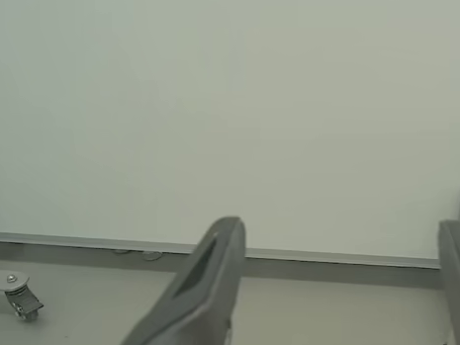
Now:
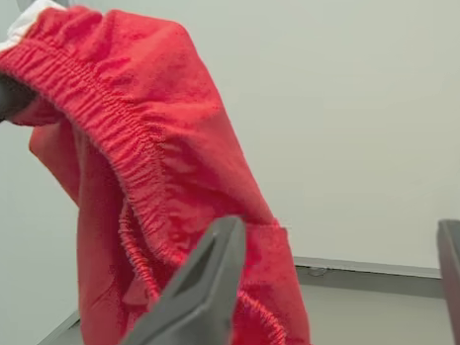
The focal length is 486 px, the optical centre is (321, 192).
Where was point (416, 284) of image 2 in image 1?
[254, 265]
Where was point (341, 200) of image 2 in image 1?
[174, 181]
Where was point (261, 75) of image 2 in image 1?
[83, 46]
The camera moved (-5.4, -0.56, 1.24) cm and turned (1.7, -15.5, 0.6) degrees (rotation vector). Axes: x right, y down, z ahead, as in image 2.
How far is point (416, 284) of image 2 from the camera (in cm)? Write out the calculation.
Match in image 1: (254, 265)
Lens distortion: small
With the camera's turn undone = (254, 265) rotated by (-1.7, 15.5, -0.6) degrees = (387, 280)
Shift in x = 387 − 416 = -29 px
Pixels from centre = 387 − 321 = 66 px
Depth = (focal length × move right − pixels from centre × move ahead) ÷ shift = (486 × (-5.4) − 66 × 1.24) ÷ (-29) = (-2624.4 − 81.84) ÷ (-29) = -2706.24 ÷ (-29) = 93.3 cm
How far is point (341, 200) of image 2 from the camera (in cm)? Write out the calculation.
Match in image 1: (174, 181)
Lens distortion: small
With the camera's turn undone = (174, 181) rotated by (-1.7, 15.5, -0.6) degrees = (310, 196)
Shift in x = 310 − 341 = -31 px
Pixels from centre = 310 − 321 = -11 px
Depth = (focal length × move right − pixels from centre × move ahead) ÷ shift = (486 × (-5.4) − (-11) × 1.24) ÷ (-31) = (-2624.4 − (-13.64)) ÷ (-31) = -2610.76 ÷ (-31) = 84.2 cm
